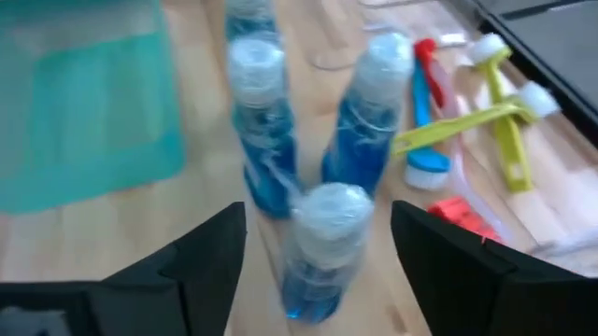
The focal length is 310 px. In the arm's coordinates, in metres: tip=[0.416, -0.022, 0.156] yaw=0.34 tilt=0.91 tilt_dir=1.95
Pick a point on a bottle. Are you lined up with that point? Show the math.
Bottle: pixel (356, 157)
Where the gripper would land if lowered straight down: (326, 230)
Offset right in the image ≈ 0.026 m
Offset up in the image ≈ 0.073 m
Image right, in the arm's axes = (cos(yaw), sin(yaw)) = (cos(0.34), sin(0.34)) = (0.943, 0.333)
Image up, in the arm's axes = (-sin(yaw), cos(yaw)) = (-0.333, 0.943)
Move = offset right · image right + offset up · image up = 0.026 · (0.943, 0.333) + 0.073 · (-0.333, 0.943) = (0.000, 0.077) m
Target = tip + move = (0.416, -0.022) + (0.000, 0.077) = (0.416, 0.055) m
Distance to move = √(0.000² + 0.077²) = 0.077 m
Lined up (within 0.02 m)? 0.077 ≥ 0.02, so no
